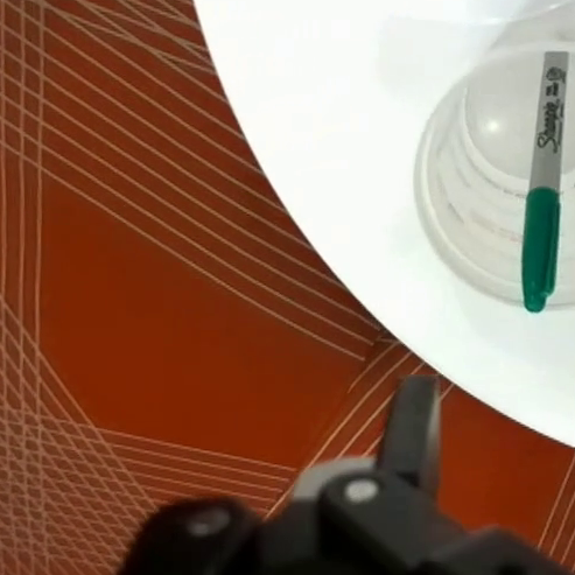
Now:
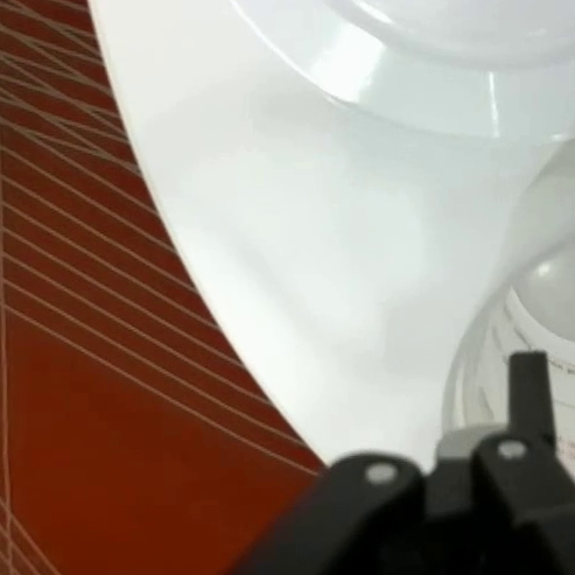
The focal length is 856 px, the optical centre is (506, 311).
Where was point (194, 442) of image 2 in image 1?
[200, 295]
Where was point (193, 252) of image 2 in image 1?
[239, 92]
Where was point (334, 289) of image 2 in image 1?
[340, 126]
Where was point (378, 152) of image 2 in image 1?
[377, 23]
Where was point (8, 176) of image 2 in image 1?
[50, 54]
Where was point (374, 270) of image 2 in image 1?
[370, 112]
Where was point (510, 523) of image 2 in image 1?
on the gripper
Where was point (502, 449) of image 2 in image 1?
on the gripper
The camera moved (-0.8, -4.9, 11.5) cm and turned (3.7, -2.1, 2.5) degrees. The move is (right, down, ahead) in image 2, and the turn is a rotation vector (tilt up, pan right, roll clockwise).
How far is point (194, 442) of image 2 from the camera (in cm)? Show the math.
In image 1: (200, 295)
Lens distortion: small
With the camera's turn undone = (200, 295) rotated by (-3.7, 2.1, -2.5) degrees = (235, 363)
Shift in y = 363 − 442 = -79 px
Pixels from centre = 363 − 311 = 52 px
Depth = (focal length × move down − pixels from centre × move ahead) ÷ shift = (856 × (-4.9) − 52 × 11.5) ÷ (-79) = (-4194.4 − 598) ÷ (-79) = -4792.4 ÷ (-79) = 60.7 cm
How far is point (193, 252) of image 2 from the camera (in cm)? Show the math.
In image 1: (239, 92)
Lens distortion: small
With the camera's turn undone = (239, 92) rotated by (-3.7, 2.1, -2.5) degrees = (269, 163)
Shift in y = 163 − 252 = -89 px
Pixels from centre = 163 − 311 = -148 px
Depth = (focal length × move down − pixels from centre × move ahead) ÷ shift = (856 × (-4.9) − (-148) × 11.5) ÷ (-89) = (-4194.4 − (-1702)) ÷ (-89) = -2492.4 ÷ (-89) = 28.0 cm
